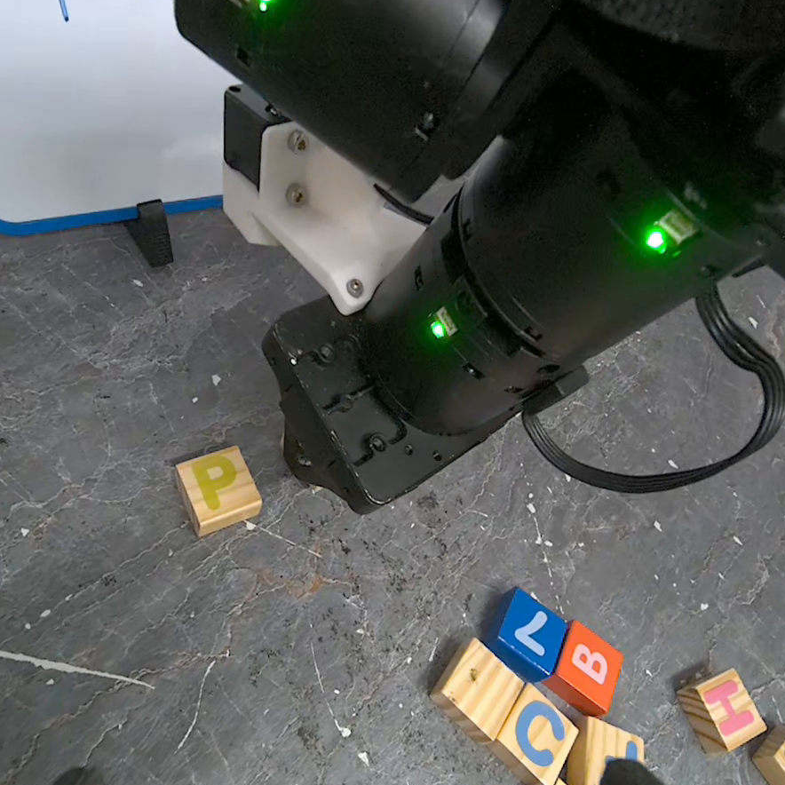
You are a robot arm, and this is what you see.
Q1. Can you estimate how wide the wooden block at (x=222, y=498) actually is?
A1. 3.0 centimetres

